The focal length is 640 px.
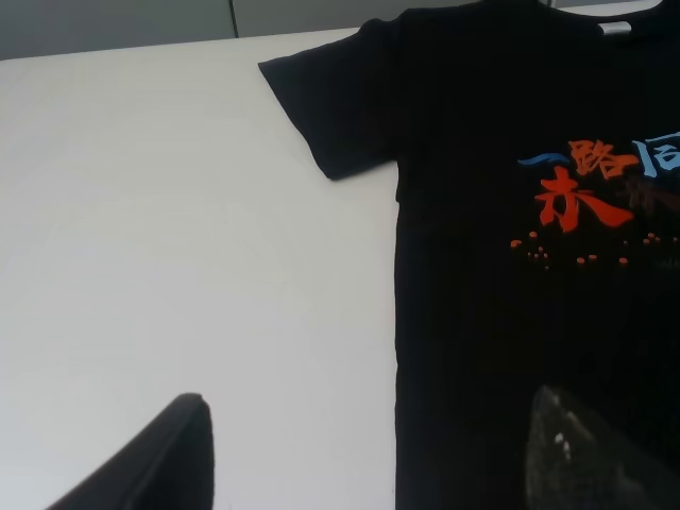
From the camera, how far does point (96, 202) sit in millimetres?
518

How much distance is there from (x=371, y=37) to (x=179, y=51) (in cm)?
19.2

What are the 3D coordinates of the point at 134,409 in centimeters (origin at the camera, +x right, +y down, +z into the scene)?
(-13.3, 9.4, 40.7)

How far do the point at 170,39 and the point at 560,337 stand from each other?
0.492 m

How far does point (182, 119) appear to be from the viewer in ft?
1.906

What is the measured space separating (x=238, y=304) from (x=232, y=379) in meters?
0.060

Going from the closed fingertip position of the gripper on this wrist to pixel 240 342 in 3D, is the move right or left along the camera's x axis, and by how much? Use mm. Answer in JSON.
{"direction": "left", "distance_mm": 75}

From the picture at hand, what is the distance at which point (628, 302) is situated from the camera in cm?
44.4

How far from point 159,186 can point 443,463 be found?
0.315 m

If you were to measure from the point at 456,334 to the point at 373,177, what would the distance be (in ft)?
0.544

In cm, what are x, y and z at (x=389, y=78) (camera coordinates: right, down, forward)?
(4.0, -17.0, 60.7)

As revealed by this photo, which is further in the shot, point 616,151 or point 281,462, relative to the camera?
point 616,151

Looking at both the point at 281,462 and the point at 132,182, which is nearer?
the point at 281,462

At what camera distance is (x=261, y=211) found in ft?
1.681

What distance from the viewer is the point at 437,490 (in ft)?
1.205

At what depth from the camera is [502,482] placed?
1.200 feet

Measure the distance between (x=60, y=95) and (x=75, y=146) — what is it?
78 millimetres

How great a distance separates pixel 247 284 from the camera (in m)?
0.468

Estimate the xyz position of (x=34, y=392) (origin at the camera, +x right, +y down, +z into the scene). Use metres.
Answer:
(-0.198, 0.085, 0.414)

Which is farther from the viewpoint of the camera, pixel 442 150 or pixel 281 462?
pixel 442 150

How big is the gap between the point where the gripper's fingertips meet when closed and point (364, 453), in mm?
280

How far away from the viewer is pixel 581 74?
611 millimetres

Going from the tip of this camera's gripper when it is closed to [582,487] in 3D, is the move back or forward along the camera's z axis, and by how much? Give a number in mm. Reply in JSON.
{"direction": "back", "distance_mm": 25}

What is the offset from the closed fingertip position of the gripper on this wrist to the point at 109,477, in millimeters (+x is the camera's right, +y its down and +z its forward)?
(-36, 0, -34)

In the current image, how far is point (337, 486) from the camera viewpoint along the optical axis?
37.7 cm
